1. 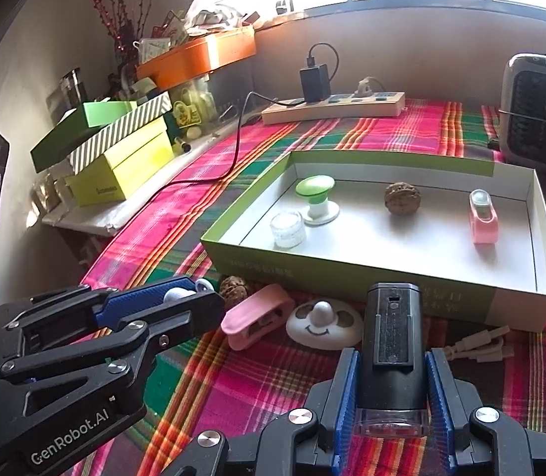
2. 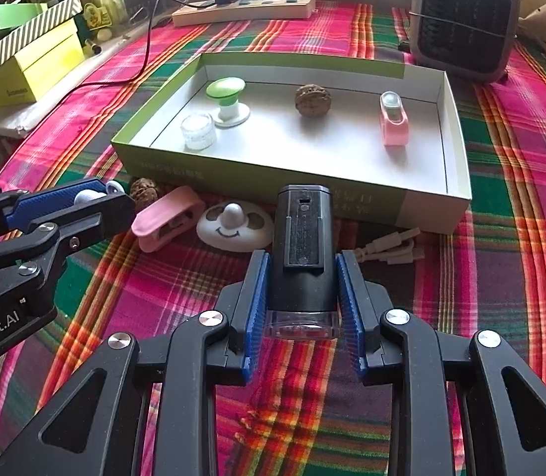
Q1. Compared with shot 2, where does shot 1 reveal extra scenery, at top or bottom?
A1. top

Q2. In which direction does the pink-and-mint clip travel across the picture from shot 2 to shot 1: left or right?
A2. right

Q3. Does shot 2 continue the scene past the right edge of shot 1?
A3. yes

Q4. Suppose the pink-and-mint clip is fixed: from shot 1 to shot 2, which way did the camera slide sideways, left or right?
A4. right

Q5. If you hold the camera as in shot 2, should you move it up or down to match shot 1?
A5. up

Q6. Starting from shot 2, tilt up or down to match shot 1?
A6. up

